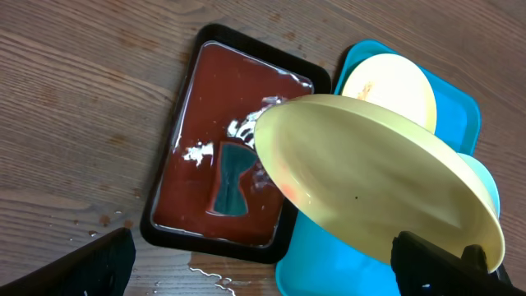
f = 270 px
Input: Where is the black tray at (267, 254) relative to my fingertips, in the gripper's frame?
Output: right 5 mm; down 225 mm; forward 199 mm
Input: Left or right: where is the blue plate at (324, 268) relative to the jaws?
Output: right
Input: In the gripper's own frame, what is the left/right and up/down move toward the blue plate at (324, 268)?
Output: right 93 mm; down 274 mm
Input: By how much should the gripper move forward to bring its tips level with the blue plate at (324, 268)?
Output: 217 mm
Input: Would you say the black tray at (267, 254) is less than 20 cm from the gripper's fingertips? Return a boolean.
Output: false
